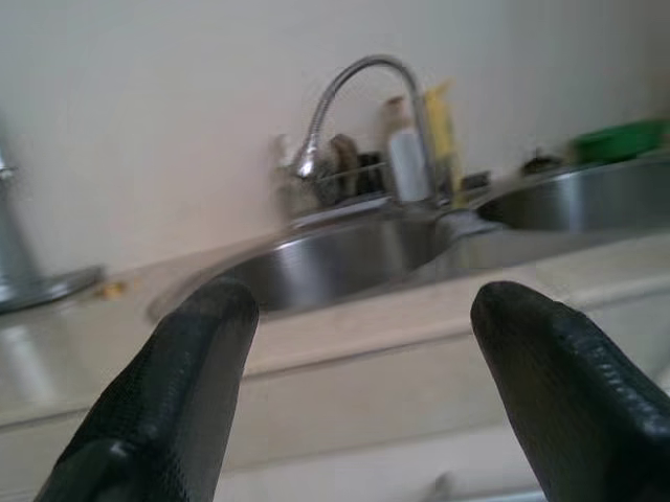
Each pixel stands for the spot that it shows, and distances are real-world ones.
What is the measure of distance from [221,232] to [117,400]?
81.4 cm

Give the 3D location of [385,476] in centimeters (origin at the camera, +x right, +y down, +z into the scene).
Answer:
(3.5, 16.7, 31.0)

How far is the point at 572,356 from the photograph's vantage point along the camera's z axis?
0.217ft

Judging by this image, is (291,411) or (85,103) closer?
(291,411)

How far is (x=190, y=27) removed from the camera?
2.625ft

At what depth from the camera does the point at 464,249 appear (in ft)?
1.453

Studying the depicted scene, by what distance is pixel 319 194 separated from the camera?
769mm

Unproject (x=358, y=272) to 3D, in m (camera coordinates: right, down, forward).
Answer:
(0.037, 0.041, 0.740)

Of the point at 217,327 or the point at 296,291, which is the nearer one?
the point at 217,327

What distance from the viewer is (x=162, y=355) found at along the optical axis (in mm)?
65

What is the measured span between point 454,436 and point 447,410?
0.92 inches

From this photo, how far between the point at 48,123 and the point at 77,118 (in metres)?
0.060

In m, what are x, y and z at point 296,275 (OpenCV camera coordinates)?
(-0.069, 0.045, 0.728)

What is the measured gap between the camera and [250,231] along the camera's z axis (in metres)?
0.843

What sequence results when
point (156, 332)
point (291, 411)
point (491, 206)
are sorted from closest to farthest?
point (156, 332) < point (291, 411) < point (491, 206)

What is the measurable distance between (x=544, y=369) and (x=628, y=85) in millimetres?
966

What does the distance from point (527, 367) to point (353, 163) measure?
2.217ft

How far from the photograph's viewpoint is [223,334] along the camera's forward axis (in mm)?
77

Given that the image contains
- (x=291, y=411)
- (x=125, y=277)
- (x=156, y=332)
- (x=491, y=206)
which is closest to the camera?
(x=156, y=332)

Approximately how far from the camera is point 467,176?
792 mm

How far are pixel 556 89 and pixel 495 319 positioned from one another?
33.95 inches

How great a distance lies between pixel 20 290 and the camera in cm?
79.3

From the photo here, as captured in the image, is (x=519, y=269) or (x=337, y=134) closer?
(x=519, y=269)
